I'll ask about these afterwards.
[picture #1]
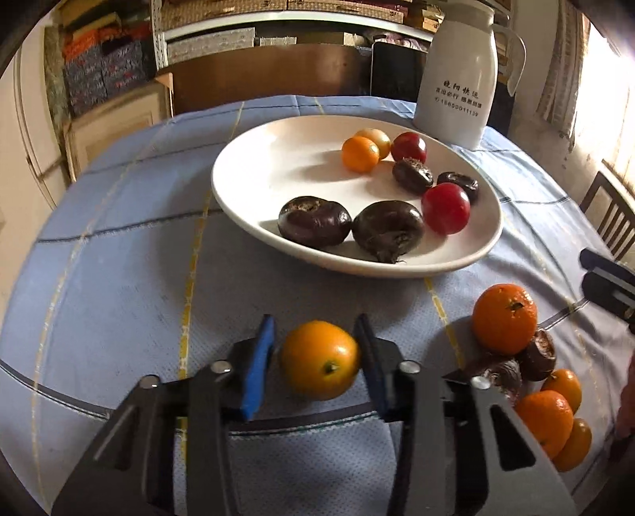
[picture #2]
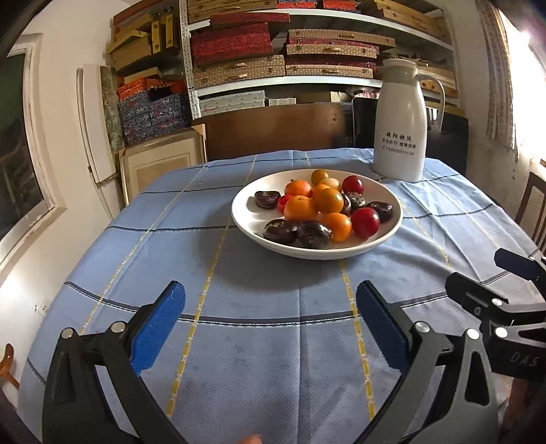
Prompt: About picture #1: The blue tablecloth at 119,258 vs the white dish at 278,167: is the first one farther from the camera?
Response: No.

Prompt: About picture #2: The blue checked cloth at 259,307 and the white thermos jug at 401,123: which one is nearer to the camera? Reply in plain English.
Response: Going with the blue checked cloth.

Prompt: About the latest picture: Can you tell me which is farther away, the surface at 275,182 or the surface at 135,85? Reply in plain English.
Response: That would be the surface at 135,85.

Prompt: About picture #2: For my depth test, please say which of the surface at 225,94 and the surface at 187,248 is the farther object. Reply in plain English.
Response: The farther one is the surface at 225,94.

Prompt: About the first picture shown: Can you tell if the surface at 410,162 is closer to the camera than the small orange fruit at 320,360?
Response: No.

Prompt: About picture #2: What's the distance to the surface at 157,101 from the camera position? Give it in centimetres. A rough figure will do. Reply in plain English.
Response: The camera is 106cm from the surface at 157,101.

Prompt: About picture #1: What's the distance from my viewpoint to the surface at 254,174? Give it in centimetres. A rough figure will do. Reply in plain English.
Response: It's roughly 21cm from the lens.

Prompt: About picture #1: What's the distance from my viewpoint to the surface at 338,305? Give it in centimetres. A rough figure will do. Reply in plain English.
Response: About 14cm.

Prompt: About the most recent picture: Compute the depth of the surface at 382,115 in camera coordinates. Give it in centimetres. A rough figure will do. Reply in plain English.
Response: 38cm or so.

